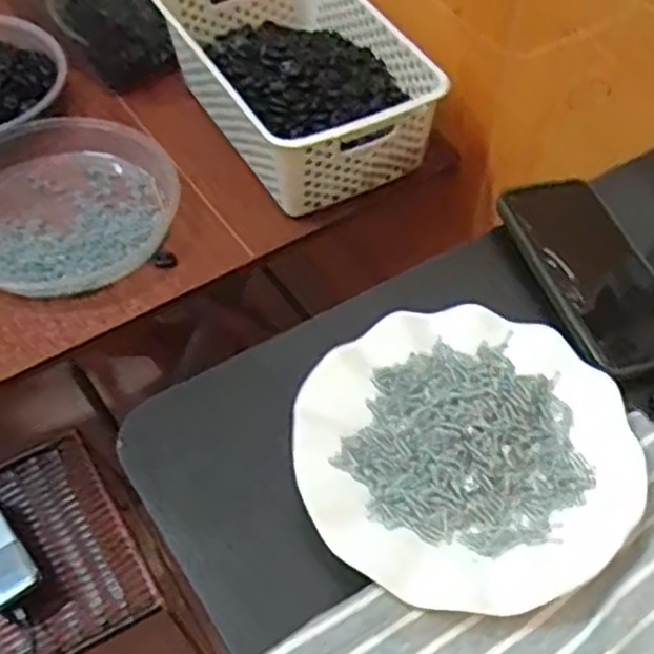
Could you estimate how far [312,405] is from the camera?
430 millimetres

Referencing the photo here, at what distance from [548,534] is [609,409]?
0.282 ft

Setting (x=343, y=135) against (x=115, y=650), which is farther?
(x=115, y=650)

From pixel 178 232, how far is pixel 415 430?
490mm

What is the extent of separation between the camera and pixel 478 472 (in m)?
0.408

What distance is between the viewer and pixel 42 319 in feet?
2.510

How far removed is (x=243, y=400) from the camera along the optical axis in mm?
473

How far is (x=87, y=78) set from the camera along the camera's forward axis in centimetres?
94.1

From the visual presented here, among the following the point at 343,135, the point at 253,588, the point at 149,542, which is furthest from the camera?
the point at 149,542

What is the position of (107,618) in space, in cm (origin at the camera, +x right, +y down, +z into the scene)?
(-22.7, 30.4, 79.9)

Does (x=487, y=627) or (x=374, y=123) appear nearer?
(x=487, y=627)

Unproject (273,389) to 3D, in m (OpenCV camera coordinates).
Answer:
(-0.032, 0.040, 0.481)

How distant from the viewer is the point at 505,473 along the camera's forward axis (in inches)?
15.88

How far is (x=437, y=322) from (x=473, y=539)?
0.451 feet

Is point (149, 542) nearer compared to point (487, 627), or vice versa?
point (487, 627)

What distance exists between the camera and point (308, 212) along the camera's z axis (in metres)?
0.848

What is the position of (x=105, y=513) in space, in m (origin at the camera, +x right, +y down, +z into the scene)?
(-0.245, 0.210, 0.867)

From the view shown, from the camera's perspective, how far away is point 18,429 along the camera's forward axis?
53.88 inches

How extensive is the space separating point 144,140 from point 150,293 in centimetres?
22.0

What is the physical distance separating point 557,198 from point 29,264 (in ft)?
1.701

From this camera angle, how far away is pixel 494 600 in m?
0.366

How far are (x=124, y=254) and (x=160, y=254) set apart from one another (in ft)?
0.122

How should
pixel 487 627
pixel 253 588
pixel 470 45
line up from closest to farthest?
pixel 487 627 < pixel 253 588 < pixel 470 45
